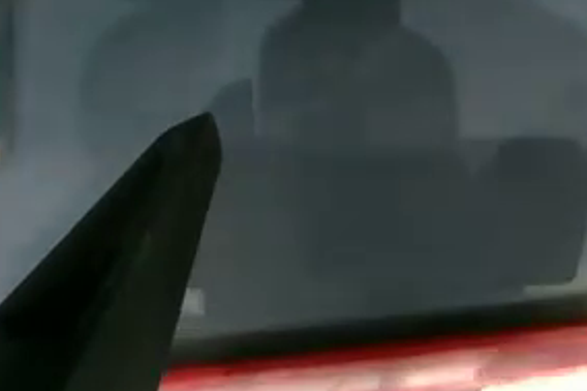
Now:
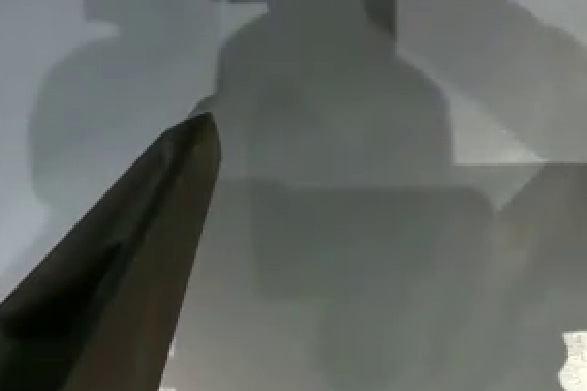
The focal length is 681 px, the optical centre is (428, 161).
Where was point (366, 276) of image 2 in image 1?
[562, 86]
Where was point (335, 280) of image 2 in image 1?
[535, 86]
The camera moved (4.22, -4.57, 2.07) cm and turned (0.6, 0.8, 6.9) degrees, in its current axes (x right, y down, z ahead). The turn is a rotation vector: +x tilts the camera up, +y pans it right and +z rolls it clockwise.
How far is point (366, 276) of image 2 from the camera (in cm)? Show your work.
In image 1: (562, 86)
Lens distortion: small
With the camera's turn undone = (562, 86) rotated by (-0.6, -0.8, -6.9) degrees = (543, 78)
Parallax in y = 78 − 276 = -198 px
Pixels from centre = 78 − 161 = -83 px
Depth = (focal length × move down − pixels from centre × move ahead) ÷ parallax = (681 × (-4.57) − (-83) × 2.07) ÷ (-198) = (-3112.17 − (-171.81)) ÷ (-198) = -2940.36 ÷ (-198) = 14.9 cm
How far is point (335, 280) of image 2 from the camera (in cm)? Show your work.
In image 1: (535, 86)
Lens distortion: small
With the camera's turn undone = (535, 86) rotated by (-0.6, -0.8, -6.9) degrees = (516, 82)
Parallax in y = 82 − 280 = -198 px
Pixels from centre = 82 − 161 = -79 px
Depth = (focal length × move down − pixels from centre × move ahead) ÷ parallax = (681 × (-4.57) − (-79) × 2.07) ÷ (-198) = (-3112.17 − (-163.53)) ÷ (-198) = -2948.64 ÷ (-198) = 14.9 cm
